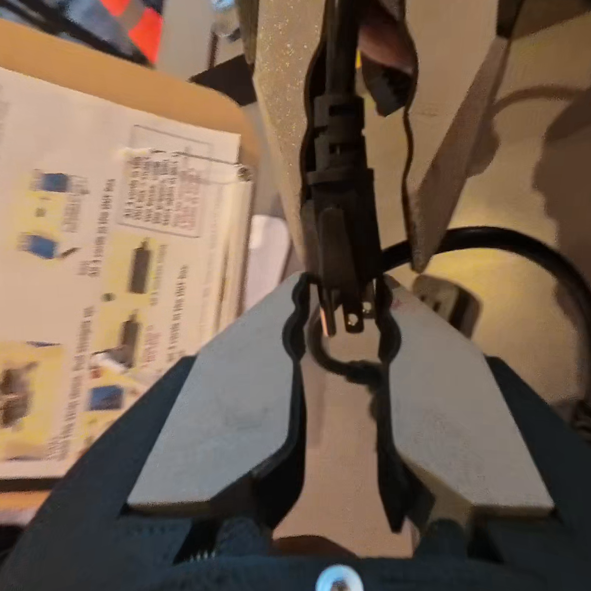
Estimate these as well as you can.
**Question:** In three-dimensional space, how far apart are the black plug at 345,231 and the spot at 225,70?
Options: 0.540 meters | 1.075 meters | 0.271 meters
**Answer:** 0.540 meters

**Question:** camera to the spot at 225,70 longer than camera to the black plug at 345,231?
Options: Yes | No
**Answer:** Yes

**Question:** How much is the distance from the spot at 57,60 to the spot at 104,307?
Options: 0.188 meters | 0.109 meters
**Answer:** 0.188 meters

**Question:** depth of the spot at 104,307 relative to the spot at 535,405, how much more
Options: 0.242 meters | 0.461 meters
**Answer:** 0.242 meters

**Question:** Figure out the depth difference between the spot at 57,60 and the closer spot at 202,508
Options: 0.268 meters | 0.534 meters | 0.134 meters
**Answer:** 0.268 meters

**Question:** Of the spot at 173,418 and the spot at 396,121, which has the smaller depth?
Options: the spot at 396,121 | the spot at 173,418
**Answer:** the spot at 173,418

